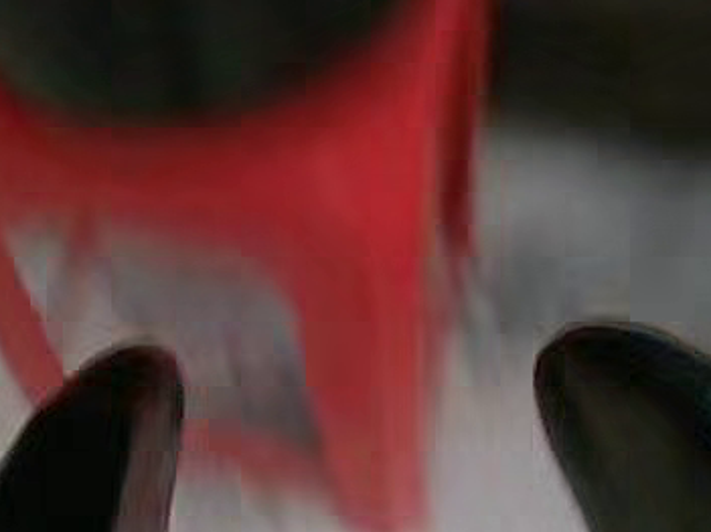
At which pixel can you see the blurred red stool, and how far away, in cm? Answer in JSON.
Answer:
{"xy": [375, 213], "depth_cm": 33.7}

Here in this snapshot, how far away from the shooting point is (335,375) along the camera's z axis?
0.425 metres

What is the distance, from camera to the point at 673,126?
858mm

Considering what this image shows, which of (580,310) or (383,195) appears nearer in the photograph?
(383,195)

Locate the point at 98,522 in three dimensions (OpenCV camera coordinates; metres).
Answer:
(-0.020, 0.020, 0.059)

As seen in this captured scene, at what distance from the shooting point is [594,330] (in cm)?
9.6

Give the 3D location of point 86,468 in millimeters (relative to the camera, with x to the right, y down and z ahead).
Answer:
(-22, 17, 63)

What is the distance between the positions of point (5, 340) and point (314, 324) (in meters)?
0.234

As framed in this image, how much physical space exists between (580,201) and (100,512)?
0.898m

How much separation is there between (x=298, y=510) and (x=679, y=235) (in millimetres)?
503

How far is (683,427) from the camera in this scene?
0.074 m

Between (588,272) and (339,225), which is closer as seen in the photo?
(339,225)

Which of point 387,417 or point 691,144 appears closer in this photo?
point 387,417

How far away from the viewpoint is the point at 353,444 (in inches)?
19.07

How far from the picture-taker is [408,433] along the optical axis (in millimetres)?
522

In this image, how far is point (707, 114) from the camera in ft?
2.810

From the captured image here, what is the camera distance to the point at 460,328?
2.669ft
